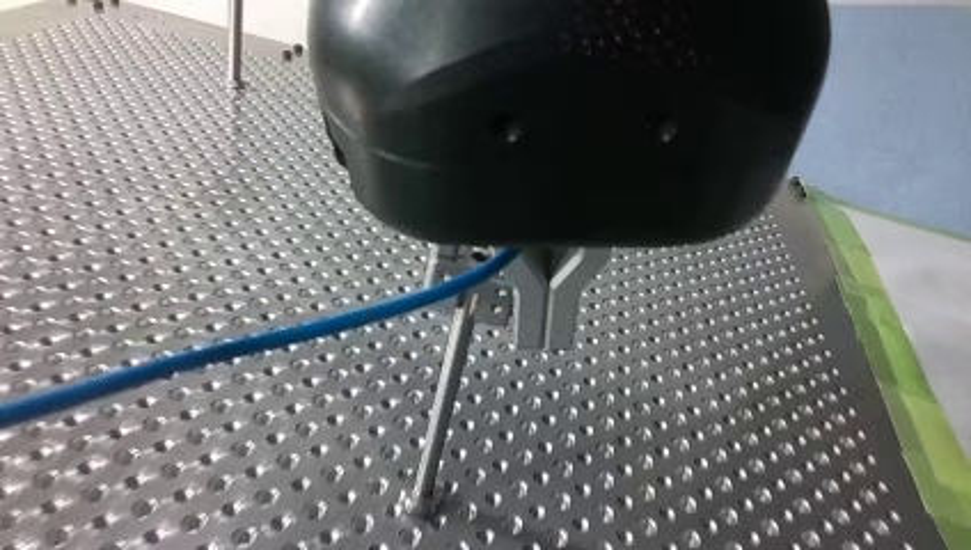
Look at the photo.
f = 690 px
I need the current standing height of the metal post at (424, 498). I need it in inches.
4.0
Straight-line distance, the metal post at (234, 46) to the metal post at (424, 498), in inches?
19.4
